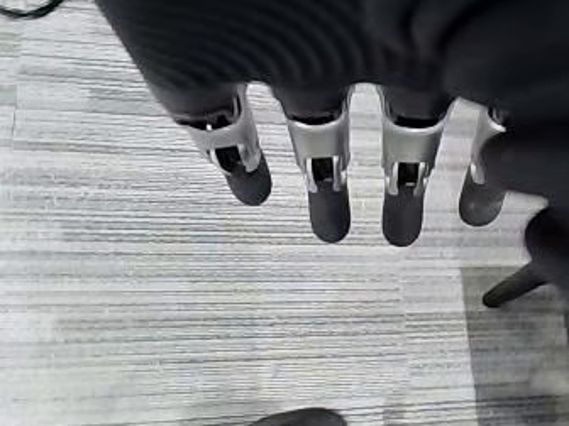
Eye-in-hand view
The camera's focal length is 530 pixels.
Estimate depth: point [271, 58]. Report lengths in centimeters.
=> Roughly 8.6 cm
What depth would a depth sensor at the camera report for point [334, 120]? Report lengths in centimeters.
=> Roughly 14.2 cm
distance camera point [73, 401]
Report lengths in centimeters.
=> Roughly 55.3 cm
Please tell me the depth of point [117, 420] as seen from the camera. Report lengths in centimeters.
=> Roughly 54.8 cm
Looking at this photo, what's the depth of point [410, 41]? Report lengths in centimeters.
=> Roughly 7.0 cm
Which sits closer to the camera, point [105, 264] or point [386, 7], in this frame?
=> Point [386, 7]
